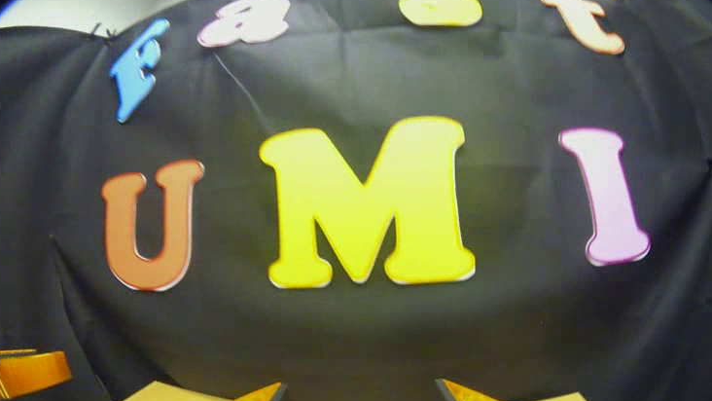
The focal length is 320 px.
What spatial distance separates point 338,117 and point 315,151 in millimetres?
81

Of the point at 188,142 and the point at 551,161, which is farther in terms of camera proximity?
the point at 188,142

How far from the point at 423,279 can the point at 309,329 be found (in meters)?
0.225

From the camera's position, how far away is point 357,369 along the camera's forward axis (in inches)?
19.32

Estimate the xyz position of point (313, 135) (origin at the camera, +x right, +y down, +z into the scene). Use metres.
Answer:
(-0.076, -0.134, 0.552)

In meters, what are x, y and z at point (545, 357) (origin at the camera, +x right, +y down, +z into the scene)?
(0.364, 0.320, 0.440)

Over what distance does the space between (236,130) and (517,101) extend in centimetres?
53.9

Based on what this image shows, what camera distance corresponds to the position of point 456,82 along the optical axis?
1.766ft

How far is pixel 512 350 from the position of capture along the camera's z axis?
447mm

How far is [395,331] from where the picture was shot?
48.1cm

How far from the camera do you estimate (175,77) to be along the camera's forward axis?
0.604 m

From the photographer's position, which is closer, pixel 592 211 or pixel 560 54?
pixel 592 211

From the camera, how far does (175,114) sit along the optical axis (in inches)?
23.01

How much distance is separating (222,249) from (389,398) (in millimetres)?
459

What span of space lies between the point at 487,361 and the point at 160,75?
1.023 meters

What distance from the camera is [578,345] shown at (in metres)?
0.431

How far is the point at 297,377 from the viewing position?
0.506 meters

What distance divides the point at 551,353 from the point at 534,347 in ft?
0.162

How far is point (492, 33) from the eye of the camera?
0.559 meters

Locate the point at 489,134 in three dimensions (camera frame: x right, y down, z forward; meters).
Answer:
(0.232, -0.139, 0.508)

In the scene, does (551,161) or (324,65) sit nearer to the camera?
(551,161)
